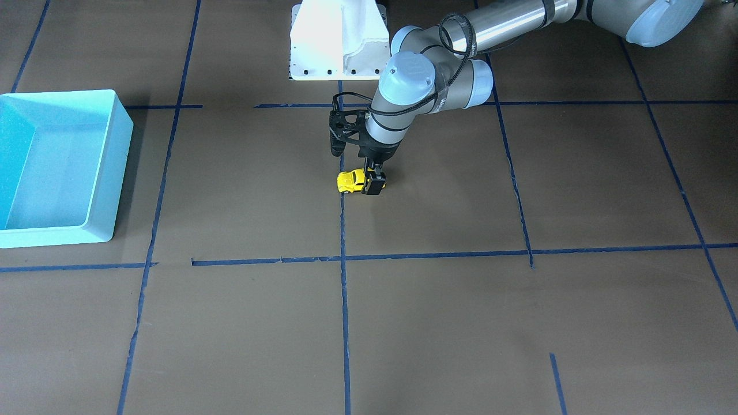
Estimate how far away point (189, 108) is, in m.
0.969
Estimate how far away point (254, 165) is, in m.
0.918
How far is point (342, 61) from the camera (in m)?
0.994
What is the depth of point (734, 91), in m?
1.074
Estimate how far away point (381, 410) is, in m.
0.721
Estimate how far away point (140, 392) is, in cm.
71.9
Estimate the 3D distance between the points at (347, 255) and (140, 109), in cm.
62.7
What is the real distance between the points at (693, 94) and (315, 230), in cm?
106.7
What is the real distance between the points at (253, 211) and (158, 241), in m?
0.203
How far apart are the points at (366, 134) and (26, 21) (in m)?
1.049
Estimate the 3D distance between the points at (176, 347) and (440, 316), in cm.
50.8
